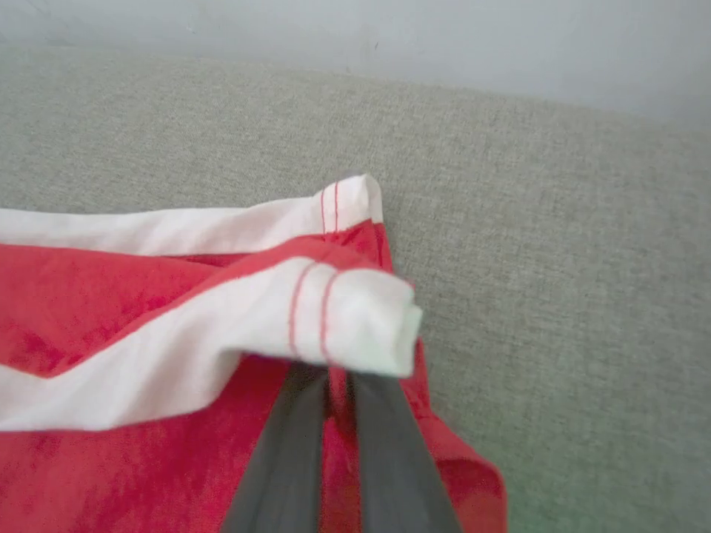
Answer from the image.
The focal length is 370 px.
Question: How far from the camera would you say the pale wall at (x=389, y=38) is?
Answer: 26.7cm

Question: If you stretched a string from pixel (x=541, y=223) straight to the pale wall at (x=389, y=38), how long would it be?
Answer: 20.1cm

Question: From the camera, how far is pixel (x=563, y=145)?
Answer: 16.0cm

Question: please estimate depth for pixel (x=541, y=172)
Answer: 15.5cm

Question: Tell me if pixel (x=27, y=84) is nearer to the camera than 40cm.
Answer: yes

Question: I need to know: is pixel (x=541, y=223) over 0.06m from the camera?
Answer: yes

